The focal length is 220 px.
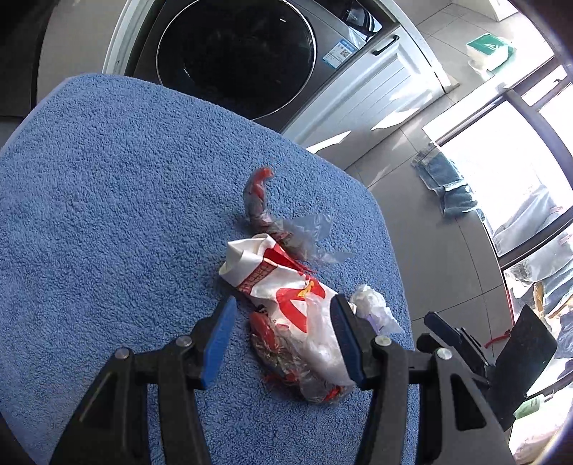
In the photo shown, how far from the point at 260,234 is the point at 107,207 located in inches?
4.79

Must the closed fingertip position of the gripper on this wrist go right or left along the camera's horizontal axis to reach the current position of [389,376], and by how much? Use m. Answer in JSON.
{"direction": "right", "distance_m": 0.035}

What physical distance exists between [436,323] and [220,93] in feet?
2.525

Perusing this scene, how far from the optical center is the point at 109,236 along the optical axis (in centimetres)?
11.7

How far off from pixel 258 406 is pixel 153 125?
272 millimetres

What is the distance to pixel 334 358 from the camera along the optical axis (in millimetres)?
128

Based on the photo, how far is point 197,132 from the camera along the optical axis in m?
0.206

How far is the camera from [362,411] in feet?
0.583

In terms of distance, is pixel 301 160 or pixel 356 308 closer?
pixel 356 308

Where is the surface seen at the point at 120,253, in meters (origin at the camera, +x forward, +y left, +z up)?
(0.118, 0.110, -0.008)

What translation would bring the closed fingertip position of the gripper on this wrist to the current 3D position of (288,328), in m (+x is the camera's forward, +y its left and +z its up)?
(0.015, -0.004, -0.027)

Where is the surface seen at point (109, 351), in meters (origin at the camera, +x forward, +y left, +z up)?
(0.088, 0.104, -0.066)

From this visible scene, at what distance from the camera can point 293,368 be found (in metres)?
0.129

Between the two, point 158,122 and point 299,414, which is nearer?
point 299,414

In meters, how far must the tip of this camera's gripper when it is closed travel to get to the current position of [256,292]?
0.030

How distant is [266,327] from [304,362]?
0.118 feet

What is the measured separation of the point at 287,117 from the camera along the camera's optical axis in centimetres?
71.0

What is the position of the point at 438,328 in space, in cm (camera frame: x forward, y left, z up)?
(18.9, -17.5, -9.9)

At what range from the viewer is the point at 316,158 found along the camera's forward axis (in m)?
0.340

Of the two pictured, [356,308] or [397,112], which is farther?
[397,112]

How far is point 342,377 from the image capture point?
128 mm

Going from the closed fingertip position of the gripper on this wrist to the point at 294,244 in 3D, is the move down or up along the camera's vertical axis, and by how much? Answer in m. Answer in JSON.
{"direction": "up", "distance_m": 0.032}

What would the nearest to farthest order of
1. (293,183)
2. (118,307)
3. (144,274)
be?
(118,307)
(144,274)
(293,183)

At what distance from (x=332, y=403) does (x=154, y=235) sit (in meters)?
0.215

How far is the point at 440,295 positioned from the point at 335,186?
589 mm

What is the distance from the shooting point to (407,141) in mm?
772

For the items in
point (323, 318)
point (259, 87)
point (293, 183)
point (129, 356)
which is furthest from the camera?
point (259, 87)
